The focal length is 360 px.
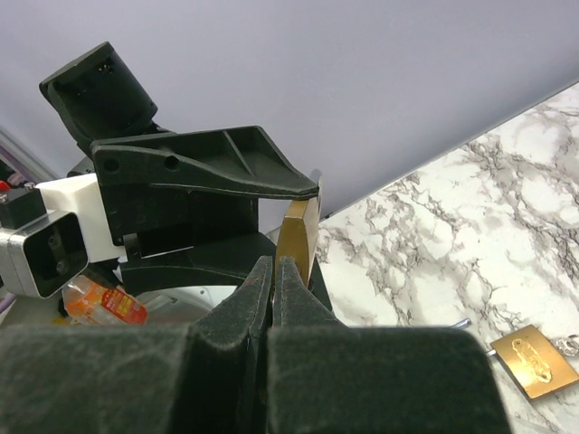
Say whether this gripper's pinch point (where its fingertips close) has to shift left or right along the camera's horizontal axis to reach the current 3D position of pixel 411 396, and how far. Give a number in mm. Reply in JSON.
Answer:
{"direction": "right", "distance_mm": 16}

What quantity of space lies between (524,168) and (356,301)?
34.1cm

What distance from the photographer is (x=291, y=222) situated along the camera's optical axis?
163 millimetres

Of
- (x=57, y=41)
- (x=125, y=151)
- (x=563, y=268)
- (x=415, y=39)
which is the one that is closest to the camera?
(x=125, y=151)

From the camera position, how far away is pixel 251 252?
24.0 cm

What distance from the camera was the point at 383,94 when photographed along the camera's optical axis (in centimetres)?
64.7

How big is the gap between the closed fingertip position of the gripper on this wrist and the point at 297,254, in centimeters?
2.3

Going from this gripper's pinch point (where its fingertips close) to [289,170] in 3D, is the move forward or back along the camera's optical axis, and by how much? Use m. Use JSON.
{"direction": "forward", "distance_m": 0.052}

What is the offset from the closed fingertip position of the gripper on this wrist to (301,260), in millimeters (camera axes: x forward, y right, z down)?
(23, 11, 1)

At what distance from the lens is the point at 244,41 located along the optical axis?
22.13 inches

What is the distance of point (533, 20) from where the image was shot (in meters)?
0.618

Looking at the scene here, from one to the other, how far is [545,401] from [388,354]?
17.04 inches

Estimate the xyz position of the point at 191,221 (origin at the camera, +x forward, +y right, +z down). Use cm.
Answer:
(24.1, -6.8, 0.1)

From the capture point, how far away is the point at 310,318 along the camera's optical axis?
83mm

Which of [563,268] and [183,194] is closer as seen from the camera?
[183,194]

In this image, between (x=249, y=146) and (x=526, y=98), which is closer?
(x=249, y=146)

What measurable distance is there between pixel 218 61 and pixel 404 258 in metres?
0.434

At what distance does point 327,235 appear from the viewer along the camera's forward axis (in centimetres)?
68.9

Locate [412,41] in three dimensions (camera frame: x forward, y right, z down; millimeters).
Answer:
(603, 207, -305)

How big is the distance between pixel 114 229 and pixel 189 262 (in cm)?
5.0

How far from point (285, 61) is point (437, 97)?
29.7 cm

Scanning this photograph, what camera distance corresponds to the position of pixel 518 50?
64.2 centimetres

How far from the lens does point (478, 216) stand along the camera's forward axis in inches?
21.34

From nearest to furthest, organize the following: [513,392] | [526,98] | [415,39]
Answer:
[513,392] < [415,39] < [526,98]

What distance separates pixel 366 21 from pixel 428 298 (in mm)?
446

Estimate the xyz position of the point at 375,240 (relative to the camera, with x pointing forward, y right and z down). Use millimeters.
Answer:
(615, 145, 38)
